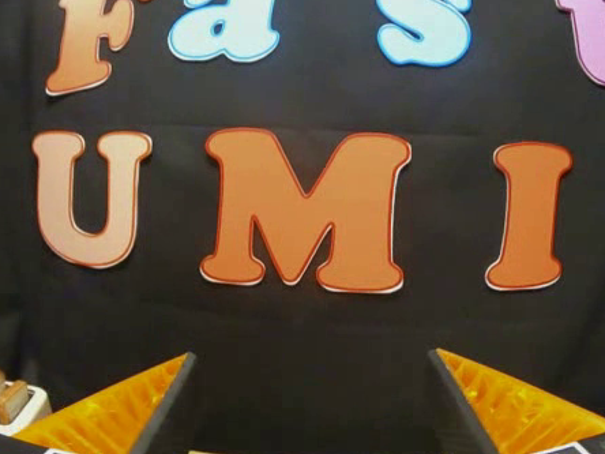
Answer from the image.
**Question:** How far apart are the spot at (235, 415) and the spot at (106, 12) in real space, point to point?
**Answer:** 97.0 cm

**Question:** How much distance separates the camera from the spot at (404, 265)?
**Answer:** 74.2 cm

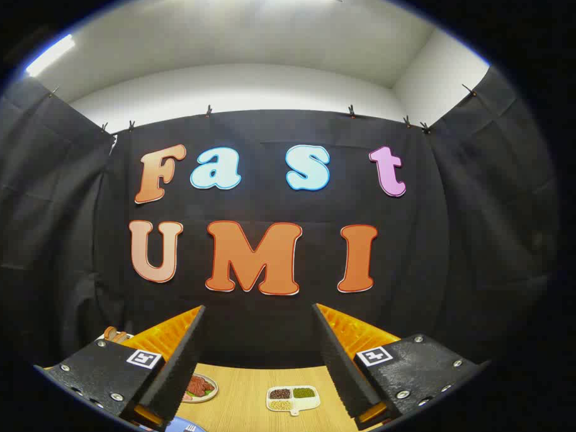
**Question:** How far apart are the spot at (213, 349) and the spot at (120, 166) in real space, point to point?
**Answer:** 109.2 cm

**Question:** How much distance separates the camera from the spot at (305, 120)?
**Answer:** 84.8 cm

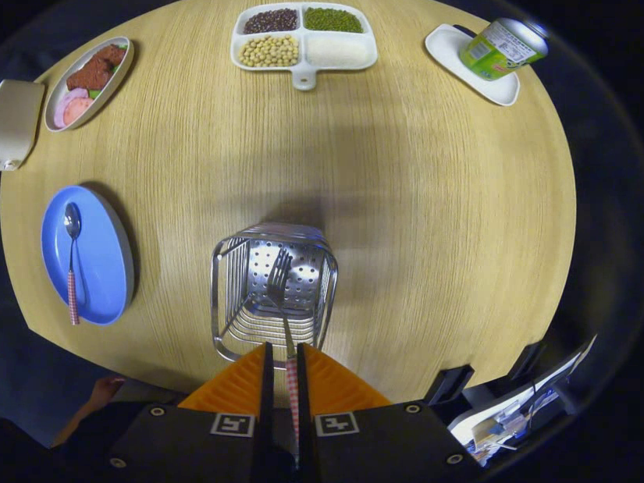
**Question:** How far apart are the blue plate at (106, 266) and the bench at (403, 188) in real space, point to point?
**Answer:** 36.3 cm

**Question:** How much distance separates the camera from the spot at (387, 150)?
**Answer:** 22.9 cm

